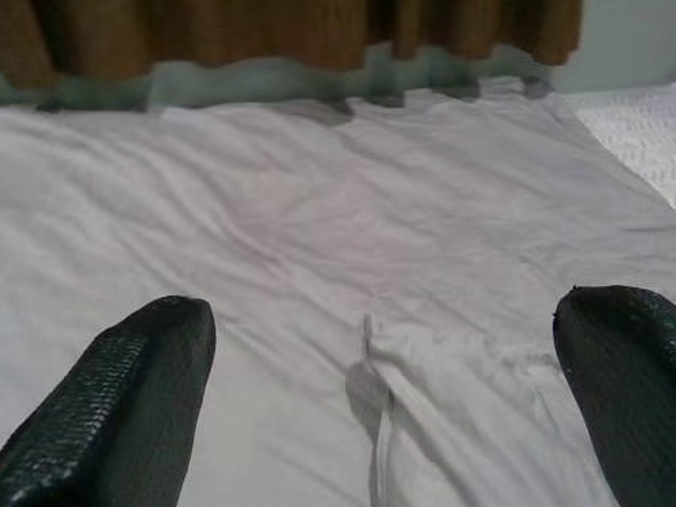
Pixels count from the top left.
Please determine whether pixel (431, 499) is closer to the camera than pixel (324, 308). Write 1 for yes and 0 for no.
1

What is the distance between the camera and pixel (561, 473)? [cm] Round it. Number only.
40

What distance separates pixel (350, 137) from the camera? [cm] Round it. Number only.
92

